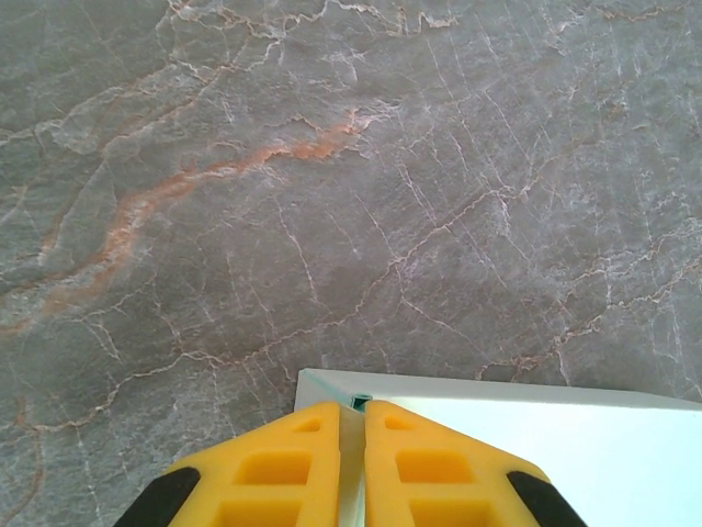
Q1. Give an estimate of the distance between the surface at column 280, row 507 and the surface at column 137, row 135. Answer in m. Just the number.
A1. 0.101

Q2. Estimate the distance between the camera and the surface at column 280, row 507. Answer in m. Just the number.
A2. 0.058

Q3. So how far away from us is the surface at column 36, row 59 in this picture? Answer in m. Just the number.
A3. 0.108

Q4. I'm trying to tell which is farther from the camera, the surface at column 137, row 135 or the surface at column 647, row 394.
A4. surface at column 647, row 394

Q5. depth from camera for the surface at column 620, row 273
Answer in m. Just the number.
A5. 0.182

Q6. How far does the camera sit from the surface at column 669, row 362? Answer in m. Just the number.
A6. 0.191

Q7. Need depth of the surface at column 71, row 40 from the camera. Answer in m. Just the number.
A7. 0.111

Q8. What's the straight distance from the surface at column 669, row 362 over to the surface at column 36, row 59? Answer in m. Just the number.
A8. 0.257

